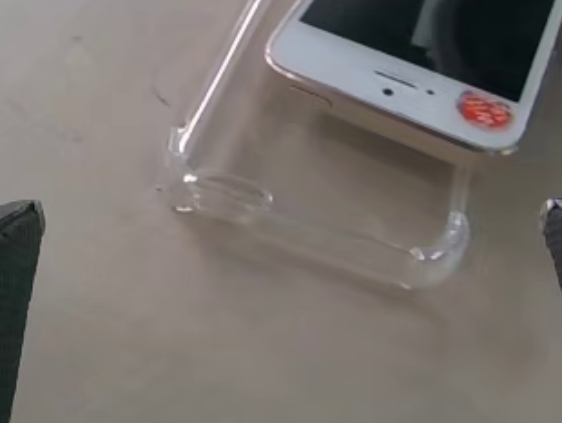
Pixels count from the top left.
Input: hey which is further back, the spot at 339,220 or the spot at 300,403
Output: the spot at 339,220
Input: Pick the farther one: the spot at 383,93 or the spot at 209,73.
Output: the spot at 209,73
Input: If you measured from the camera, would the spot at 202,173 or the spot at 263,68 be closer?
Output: the spot at 202,173
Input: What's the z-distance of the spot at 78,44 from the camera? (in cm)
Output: 17.3 cm
